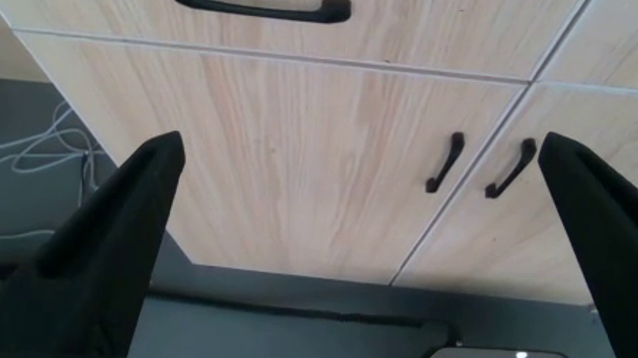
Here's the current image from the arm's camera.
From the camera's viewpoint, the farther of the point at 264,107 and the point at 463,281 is the point at 463,281.
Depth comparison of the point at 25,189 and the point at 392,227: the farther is the point at 25,189.
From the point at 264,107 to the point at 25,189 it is 89.4 cm.
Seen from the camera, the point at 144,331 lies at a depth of 103.0 cm.
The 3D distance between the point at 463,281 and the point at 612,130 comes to 58.3 cm.
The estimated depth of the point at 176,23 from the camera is 37.8 cm.
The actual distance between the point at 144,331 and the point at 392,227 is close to 61.5 cm.
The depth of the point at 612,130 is 44.6 cm.
